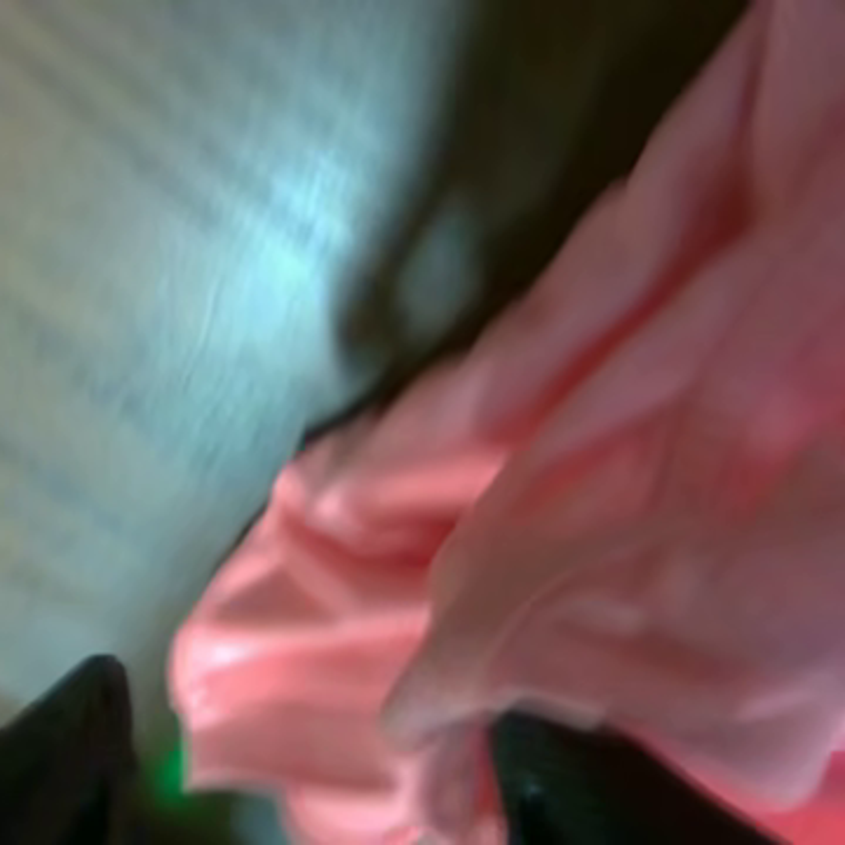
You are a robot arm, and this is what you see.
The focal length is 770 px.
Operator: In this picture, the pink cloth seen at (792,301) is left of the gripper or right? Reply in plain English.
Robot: Horizontally, the pink cloth seen at (792,301) is offset from the gripper to the right.
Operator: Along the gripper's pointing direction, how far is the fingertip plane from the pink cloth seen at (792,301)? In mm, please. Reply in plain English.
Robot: Counting only the direction the gripper points, the pink cloth seen at (792,301) is ahead of the jaw tips by 13mm.
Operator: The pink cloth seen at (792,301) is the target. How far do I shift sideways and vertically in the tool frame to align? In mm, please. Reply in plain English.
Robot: To center the pink cloth seen at (792,301) on the tool axis, the gripper moves 56mm right and 47mm up.
